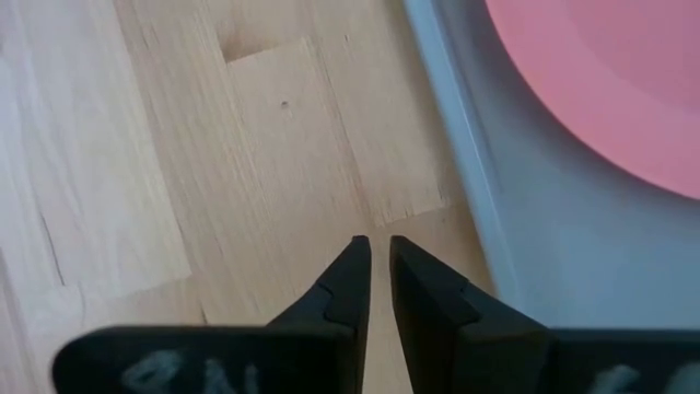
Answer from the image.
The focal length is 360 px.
I'd like the distance from the camera to point <629, 122>. Use cm. Roughly is fine. Answer in JSON.
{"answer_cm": 15}
I'm trying to figure out if point <125, 232> or point <419, 340> is closer to the camera. Which? Answer in JSON.
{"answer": "point <419, 340>"}
Estimate the distance between the camera and point <12, 112>. Use cm. Roughly is fine. Answer in JSON.
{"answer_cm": 18}
Work out how far point <466, 47> is from the camera's viewpoint. Use cm. Roughly is fine. Answer in JSON.
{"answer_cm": 16}
What's the front-to-back distance from point <673, 188> to point <83, 81>, relative to the camera in cm? Roughly is fine. Answer in JSON.
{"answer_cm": 4}
Distance of point <629, 122> relative to point <673, 188> in cm? Roughly is fine. Answer in JSON.
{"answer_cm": 3}
